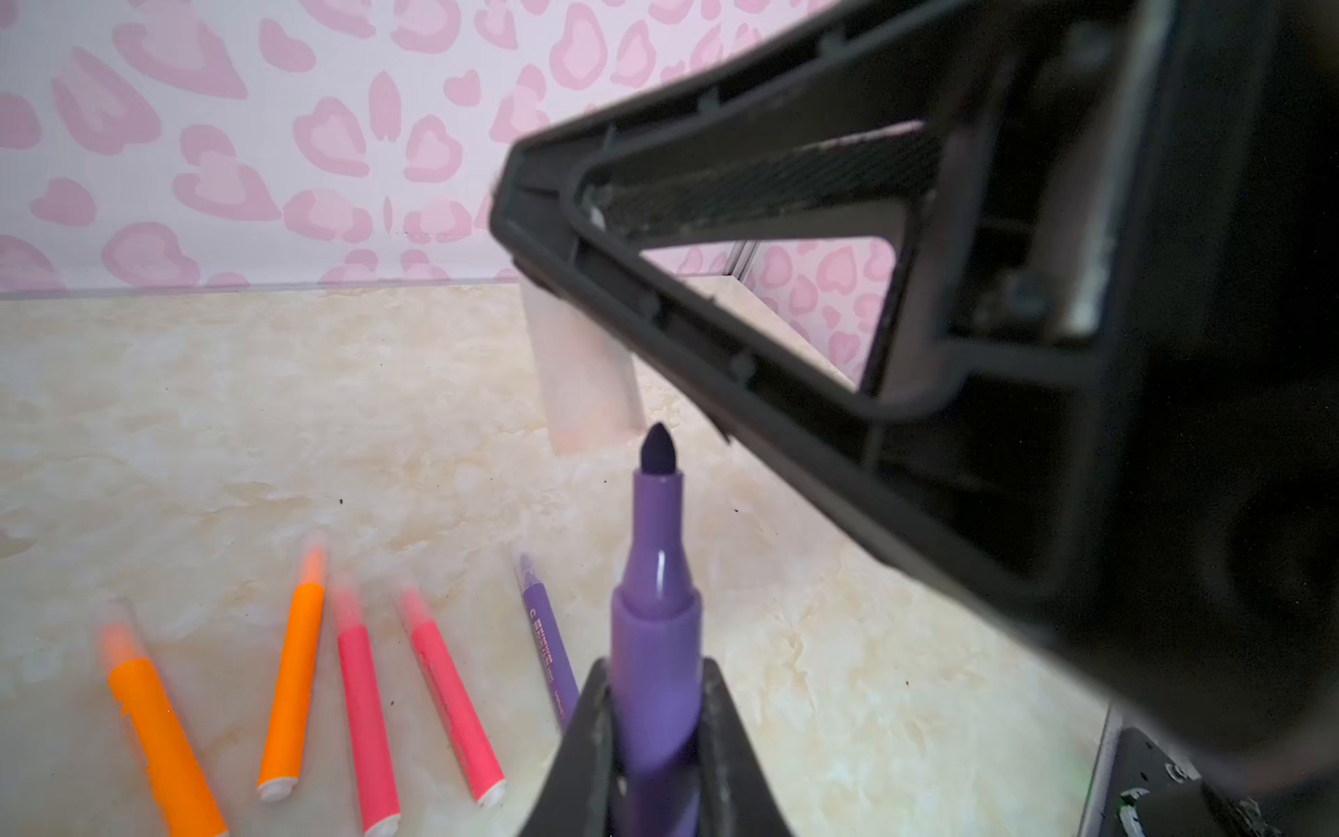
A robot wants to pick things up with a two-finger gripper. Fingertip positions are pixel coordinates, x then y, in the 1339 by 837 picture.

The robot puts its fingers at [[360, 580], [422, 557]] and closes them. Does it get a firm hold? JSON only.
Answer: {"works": false, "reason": "misses"}

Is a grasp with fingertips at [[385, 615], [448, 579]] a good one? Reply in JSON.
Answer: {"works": false, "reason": "off_balance"}

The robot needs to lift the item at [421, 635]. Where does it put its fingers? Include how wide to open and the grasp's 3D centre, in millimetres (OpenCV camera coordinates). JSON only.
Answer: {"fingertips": [[412, 705], [476, 668]], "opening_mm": 36, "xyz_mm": [-120, 146, 273]}

